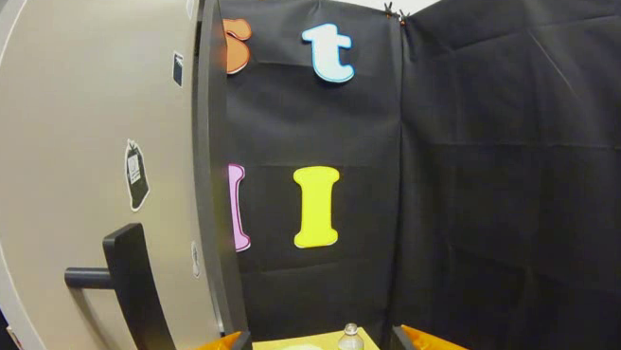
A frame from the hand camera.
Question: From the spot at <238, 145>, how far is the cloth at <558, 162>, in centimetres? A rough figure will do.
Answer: 90

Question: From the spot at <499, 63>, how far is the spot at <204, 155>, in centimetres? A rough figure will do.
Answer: 80

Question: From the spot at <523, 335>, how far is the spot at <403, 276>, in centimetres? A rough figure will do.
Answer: 55

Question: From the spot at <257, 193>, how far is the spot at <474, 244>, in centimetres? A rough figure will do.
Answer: 71

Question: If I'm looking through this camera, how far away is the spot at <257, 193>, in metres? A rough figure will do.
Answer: 1.00

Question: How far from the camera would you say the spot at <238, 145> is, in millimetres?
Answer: 969

